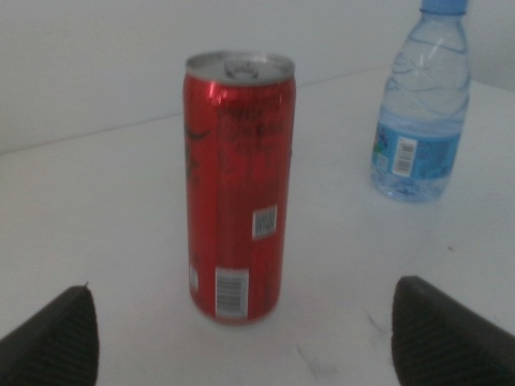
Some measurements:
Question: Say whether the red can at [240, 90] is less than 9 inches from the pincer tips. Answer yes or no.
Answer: yes

